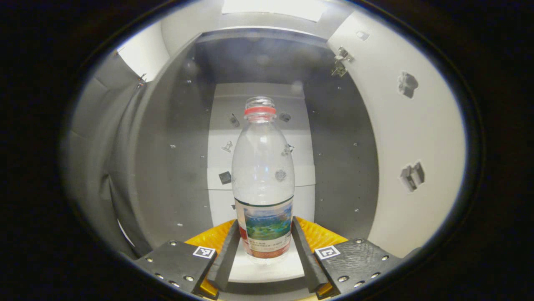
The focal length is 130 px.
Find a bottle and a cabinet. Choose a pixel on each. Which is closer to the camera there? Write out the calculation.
Bottle: pixel (262, 183), depth ≈ 10.4 cm
Cabinet: pixel (167, 167), depth ≈ 18.1 cm
Compare the depths: 10.4 < 18.1
Closer: bottle
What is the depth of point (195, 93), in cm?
28.0
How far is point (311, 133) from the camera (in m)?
0.48
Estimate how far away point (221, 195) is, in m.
0.40
